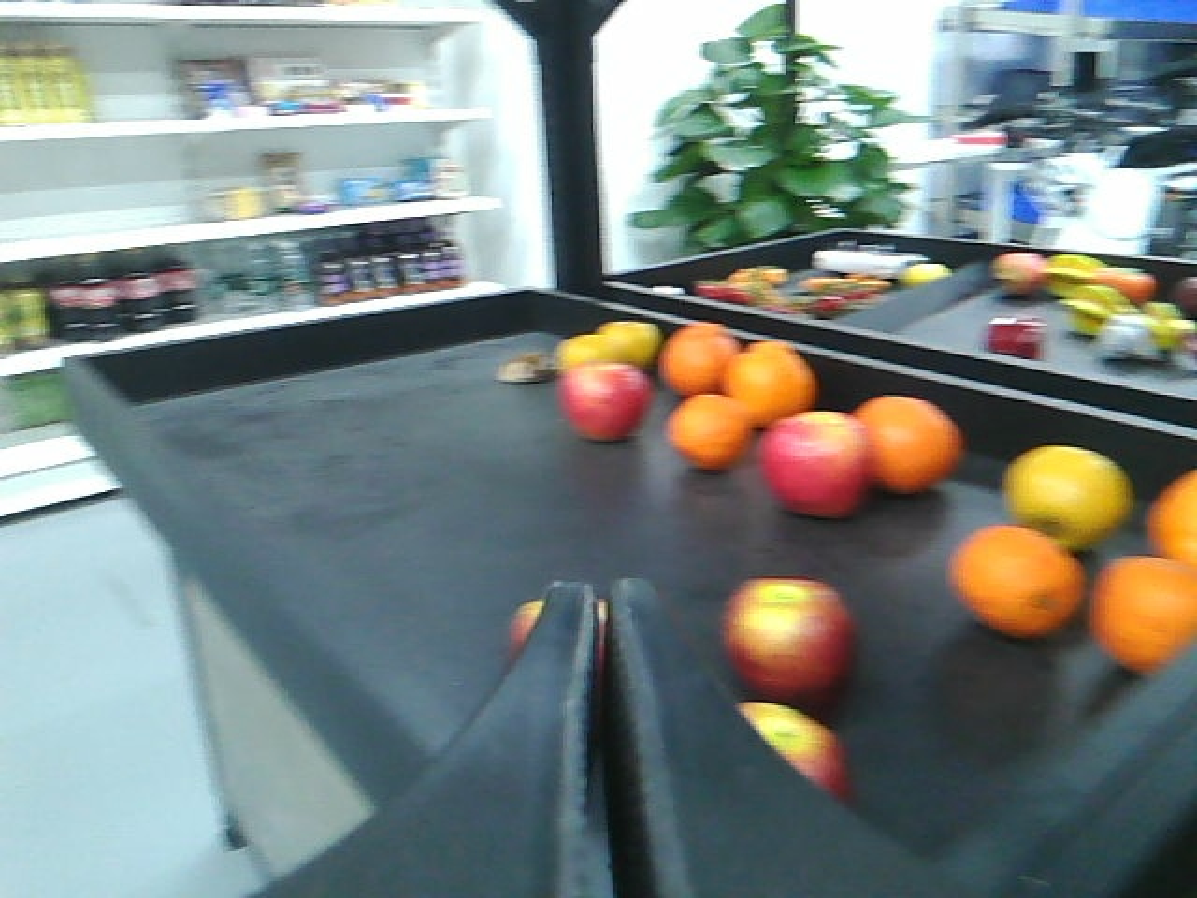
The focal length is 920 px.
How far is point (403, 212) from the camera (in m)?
3.055
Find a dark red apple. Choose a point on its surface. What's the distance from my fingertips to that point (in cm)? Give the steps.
Where the fingertips would meet: at (597, 653), depth ~ 12.0 cm
Dark red apple: at (788, 625), depth ~ 52.8 cm
Ahead = object depth - fingertip depth = 52.8 - 12.0 = 40.8 cm
Right of the fingertips ~ 10.9 cm
Down from the fingertips ~ 8.6 cm
Total distance = sqrt(ahead**2 + right**2 + down**2) = sqrt(40.8**2 + 10.9**2 + 8.6**2) = 43.1 cm
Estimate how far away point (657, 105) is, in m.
3.083
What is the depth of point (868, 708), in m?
0.570
